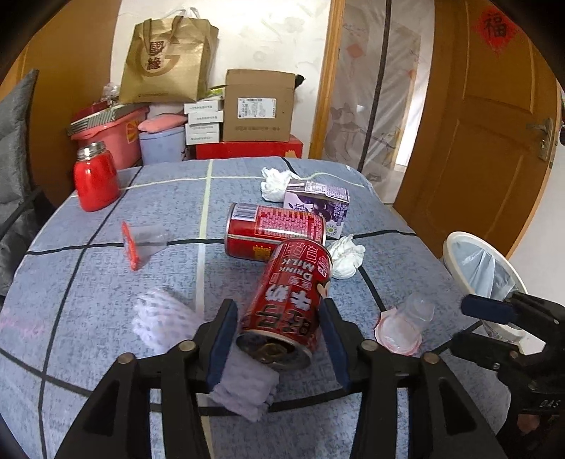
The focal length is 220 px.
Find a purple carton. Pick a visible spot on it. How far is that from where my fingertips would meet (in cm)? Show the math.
Where the fingertips would meet: at (279, 303), depth: about 13.1 cm
Purple carton: at (328, 201), depth: about 22.3 cm
Forward = object depth - fingertip depth = 22.3 - 13.1 = 9.2 cm
Right of the fingertips: about 5.2 cm
Down from the fingertips: about -8.2 cm
Total distance = sqrt(forward^2 + right^2 + down^2) = sqrt(9.2^2 + 5.2^2 + (-8.2)^2) = 13.4 cm
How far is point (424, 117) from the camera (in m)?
1.01
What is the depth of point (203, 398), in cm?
10.5
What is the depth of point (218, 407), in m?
0.10
